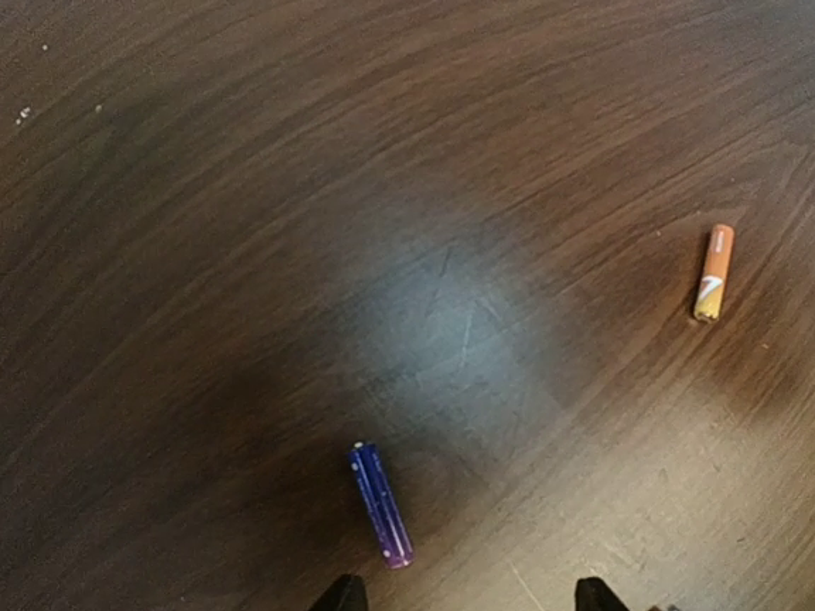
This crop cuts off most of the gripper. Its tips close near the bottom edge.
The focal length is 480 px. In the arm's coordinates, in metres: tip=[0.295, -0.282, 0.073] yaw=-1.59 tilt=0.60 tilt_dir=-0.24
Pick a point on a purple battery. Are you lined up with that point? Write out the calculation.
Purple battery: pixel (381, 504)
Spot straight below the gripper: (441, 534)
Error right in the picture ≈ -0.021 m
Error up in the picture ≈ 0.013 m
Picture right, in the arm's axes = (cos(yaw), sin(yaw)) = (cos(-1.59), sin(-1.59)) = (-0.019, -1.000)
Picture up, in the arm's axes = (-sin(yaw), cos(yaw)) = (1.000, -0.019)
Move = error right × picture right + error up × picture up = -0.021 × (-0.019, -1.000) + 0.013 × (1.000, -0.019) = (0.013, 0.021) m
New position = tip + move = (0.295, -0.282) + (0.013, 0.021) = (0.308, -0.261) m
Distance to move = √(0.013² + 0.021²) = 0.025 m
Lined up (within 0.02 m)? 0.025 ≥ 0.02, so no
